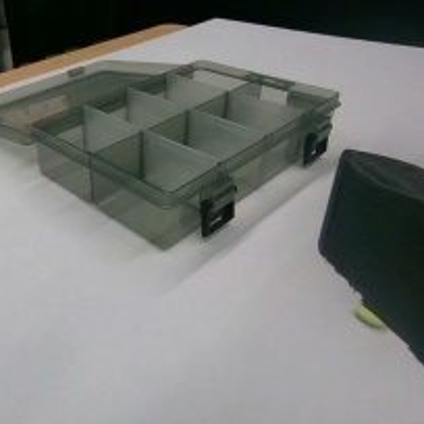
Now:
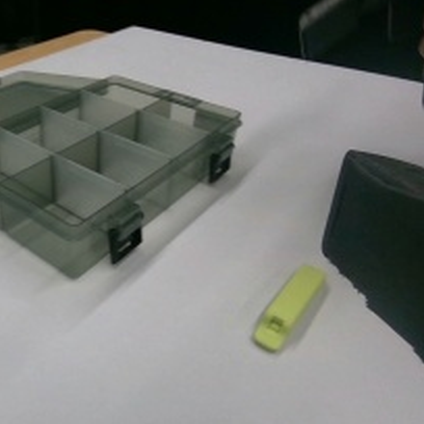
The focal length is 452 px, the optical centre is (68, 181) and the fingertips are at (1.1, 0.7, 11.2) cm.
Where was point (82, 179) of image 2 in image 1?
[173, 153]
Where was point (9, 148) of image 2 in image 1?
[98, 126]
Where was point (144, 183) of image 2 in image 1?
[237, 157]
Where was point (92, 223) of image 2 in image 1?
[186, 191]
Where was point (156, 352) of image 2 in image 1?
[251, 321]
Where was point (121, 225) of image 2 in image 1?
[214, 197]
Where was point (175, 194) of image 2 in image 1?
[267, 175]
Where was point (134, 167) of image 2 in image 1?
[224, 145]
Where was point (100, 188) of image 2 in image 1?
[192, 161]
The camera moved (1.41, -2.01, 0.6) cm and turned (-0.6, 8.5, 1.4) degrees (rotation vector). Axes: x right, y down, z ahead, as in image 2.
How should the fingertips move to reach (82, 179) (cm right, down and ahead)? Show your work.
Same point in image 1: (173, 153)
Lens distortion: small
With the camera's turn undone = (173, 153) rotated by (0.6, -8.5, -1.4) degrees = (103, 147)
Shift in y = 147 - 179 = -32 px
Pixels from centre = 147 - 181 = -34 px
Depth = (focal length × move down - pixels from centre × move ahead) / shift = (452 × (-2.01) - (-34) × 0.6) / (-32) = (-908.52 - (-20.4)) / (-32) = -888.12 / (-32) = 27.8 cm
Right of the camera = (x - centre x) × depth / focal length = (82 - 68) × 27.8 / 452 = 0.9 cm
Down from the camera = (y - centre y) × depth / focal length = (179 - 181) × 27.8 / 452 = -0.1 cm
Offset = (right, down, depth) - fingertips = (0.9, -0.1, 27.8) - (1.1, 0.7, 11.2) = (-0.2, -0.8, 16.6) cm
Between the fingers? no
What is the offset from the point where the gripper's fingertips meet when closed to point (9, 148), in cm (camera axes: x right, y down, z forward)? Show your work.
Same point in image 1: (98, 126)
Lens distortion: small
With the camera's turn undone = (98, 126) rotated by (0.6, -8.5, -1.4) degrees = (29, 121)
Shift in y = 121 - 148 = -27 px
Pixels from centre = 121 - 181 = -60 px
Depth = (focal length × move down - pixels from centre × move ahead) / shift = (452 × (-2.01) - (-60) × 0.6) / (-27) = (-908.52 - (-36)) / (-27) = -872.52 / (-27) = 32.3 cm
Right of the camera = (x - centre x) × depth / focal length = (9 - 68) × 32.3 / 452 = -4.2 cm
Down from the camera = (y - centre y) × depth / focal length = (148 - 181) × 32.3 / 452 = -2.4 cm
Offset = (right, down, depth) - fingertips = (-4.2, -2.4, 32.3) - (1.1, 0.7, 11.2) = (-5.3, -3.1, 21.1) cm
Between the fingers? no
